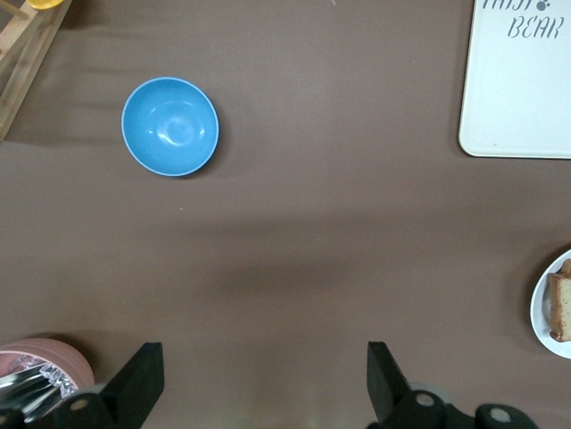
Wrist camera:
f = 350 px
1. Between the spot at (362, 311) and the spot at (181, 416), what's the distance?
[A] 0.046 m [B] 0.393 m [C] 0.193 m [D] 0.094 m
B
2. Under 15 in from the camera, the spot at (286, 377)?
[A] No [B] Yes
A
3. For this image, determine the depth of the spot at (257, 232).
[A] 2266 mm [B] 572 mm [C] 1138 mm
B
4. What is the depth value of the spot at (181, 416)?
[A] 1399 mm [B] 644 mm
B
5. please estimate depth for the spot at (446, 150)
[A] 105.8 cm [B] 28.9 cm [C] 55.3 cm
C
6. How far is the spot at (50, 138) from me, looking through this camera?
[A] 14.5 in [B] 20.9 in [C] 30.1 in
B
